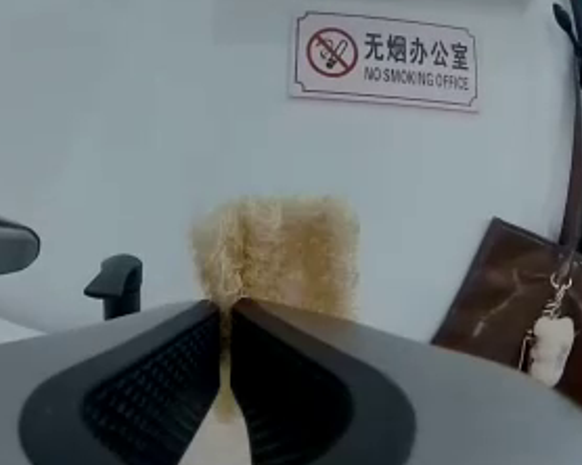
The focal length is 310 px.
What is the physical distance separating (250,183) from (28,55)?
38.2 cm

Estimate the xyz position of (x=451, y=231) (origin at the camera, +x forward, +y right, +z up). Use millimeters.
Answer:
(410, 209, -5)

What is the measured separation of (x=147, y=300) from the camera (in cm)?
41.2

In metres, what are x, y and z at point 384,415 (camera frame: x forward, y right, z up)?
(0.058, 0.018, -0.034)

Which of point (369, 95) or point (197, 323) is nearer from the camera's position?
point (197, 323)

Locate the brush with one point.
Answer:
[277, 246]

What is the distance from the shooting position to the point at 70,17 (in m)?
0.304

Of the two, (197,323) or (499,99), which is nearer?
(197,323)

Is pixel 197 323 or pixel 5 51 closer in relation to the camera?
pixel 197 323

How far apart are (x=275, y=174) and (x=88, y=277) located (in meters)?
0.298

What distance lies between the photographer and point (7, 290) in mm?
391

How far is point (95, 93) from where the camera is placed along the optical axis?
1.107ft

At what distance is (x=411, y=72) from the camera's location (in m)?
0.360

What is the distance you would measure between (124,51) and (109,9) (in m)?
0.070

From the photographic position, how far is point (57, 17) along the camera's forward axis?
0.301 metres

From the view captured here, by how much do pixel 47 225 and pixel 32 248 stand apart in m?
0.284

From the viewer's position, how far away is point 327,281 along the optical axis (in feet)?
0.435

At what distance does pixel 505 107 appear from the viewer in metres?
0.375
